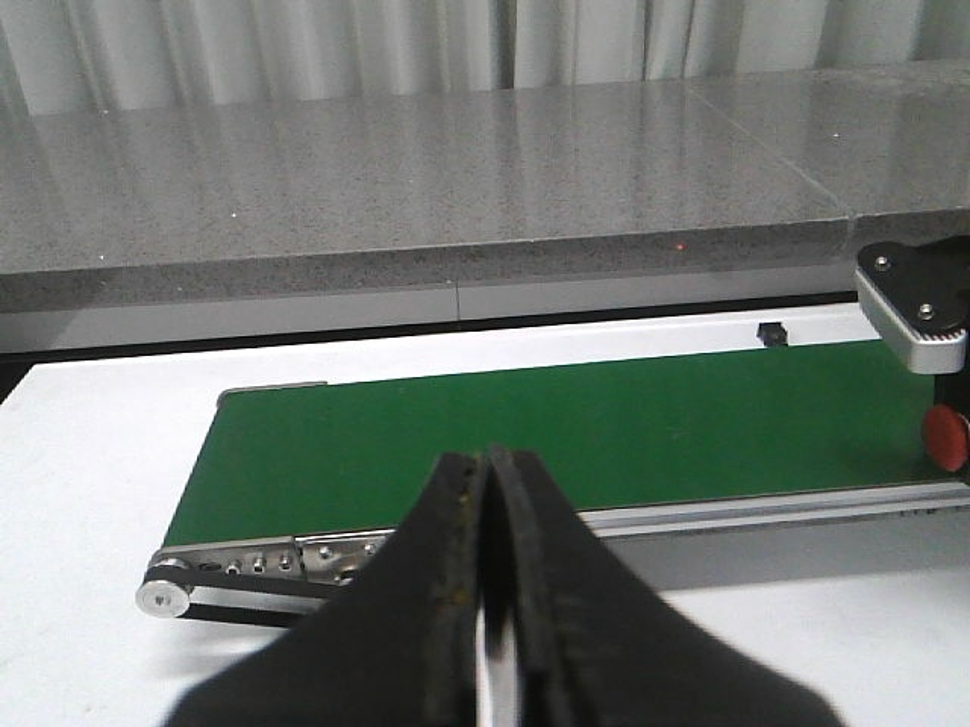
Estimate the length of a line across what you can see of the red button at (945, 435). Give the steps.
Actual span ≈ 3.8 cm
Edge pixels: (945, 405), (945, 470)
Span in pixels = 470 − 405 = 65 px
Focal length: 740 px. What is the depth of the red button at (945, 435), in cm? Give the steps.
Distance from the camera = focal length × actual span / span in pixels = 740 × 3.8 / 65 = 43.3 cm
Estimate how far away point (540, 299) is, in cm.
73.3
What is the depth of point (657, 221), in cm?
70.5
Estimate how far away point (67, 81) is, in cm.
119.6
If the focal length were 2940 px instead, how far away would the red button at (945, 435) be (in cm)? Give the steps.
Distance from the camera = focal length × actual span / span in pixels = 2940 × 3.8 / 65 = 171.9 cm
